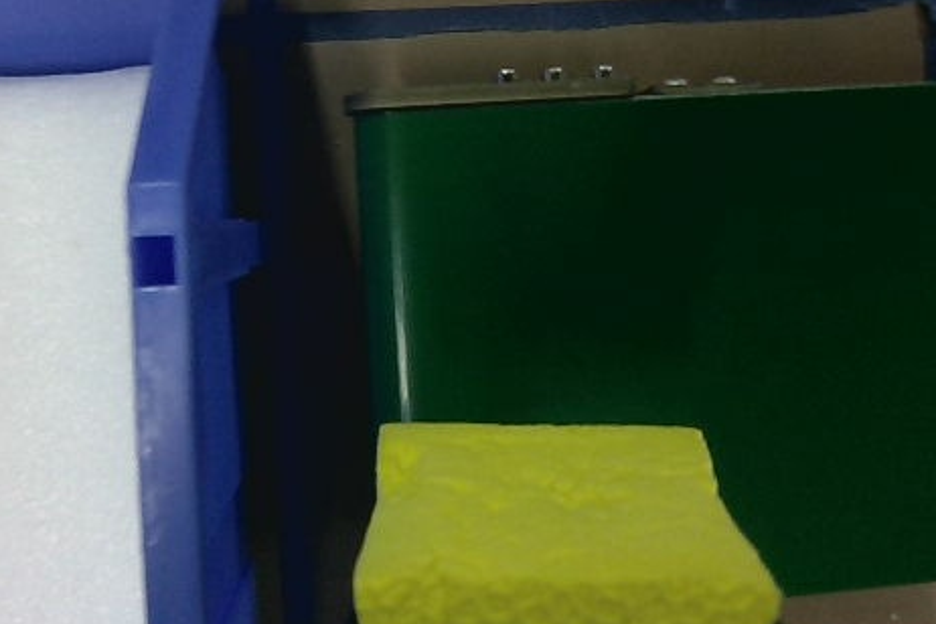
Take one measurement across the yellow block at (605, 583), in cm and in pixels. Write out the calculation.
True span ≈ 5.8 cm
Endpoints: (355, 583), (774, 583)
Span in pixels = 774 - 355 = 419 px
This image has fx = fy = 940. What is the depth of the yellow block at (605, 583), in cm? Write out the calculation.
Depth = focal length × true span / span in pixels = 940 × 5.8 / 419 = 13.0 cm
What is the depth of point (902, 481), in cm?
26.3
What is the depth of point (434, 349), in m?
0.25
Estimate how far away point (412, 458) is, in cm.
15.9
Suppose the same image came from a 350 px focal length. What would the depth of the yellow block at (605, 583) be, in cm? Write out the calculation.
Depth = focal length × true span / span in pixels = 350 × 5.8 / 419 = 4.8 cm
